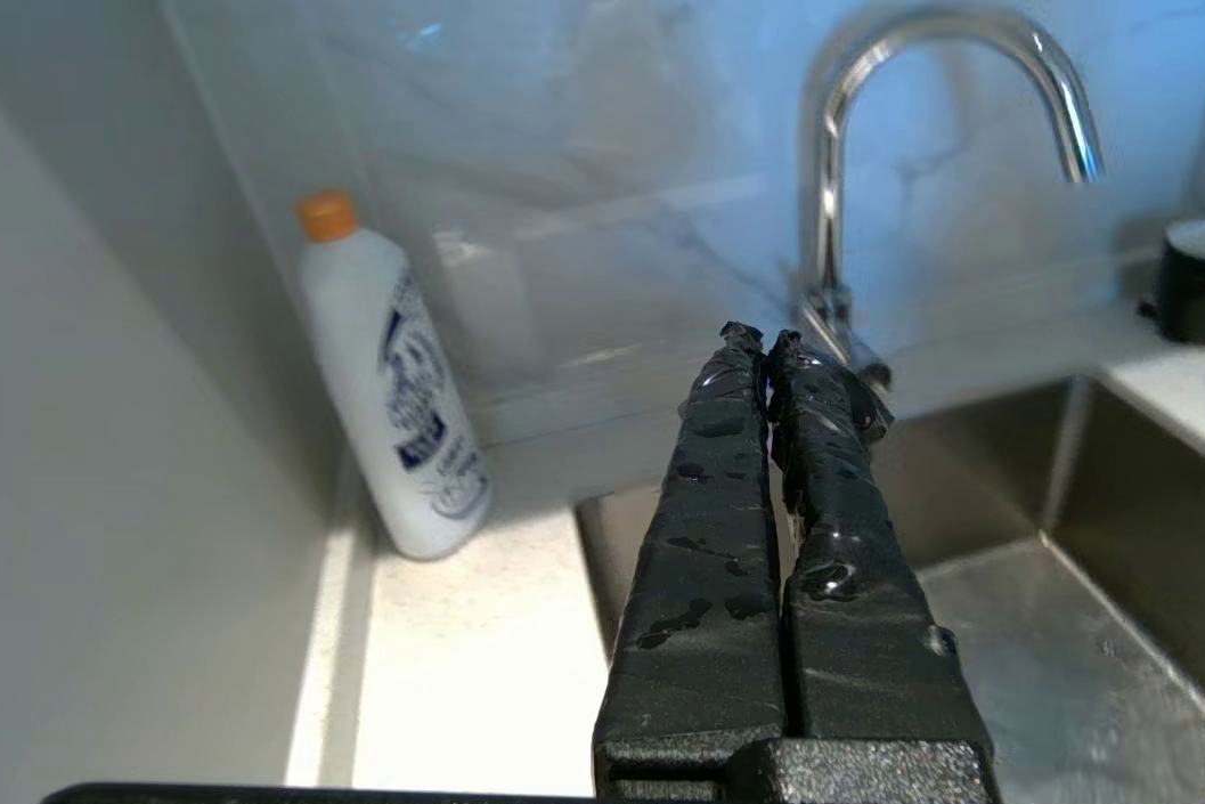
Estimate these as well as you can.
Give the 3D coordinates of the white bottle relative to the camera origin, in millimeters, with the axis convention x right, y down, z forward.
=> (-204, -53, 484)
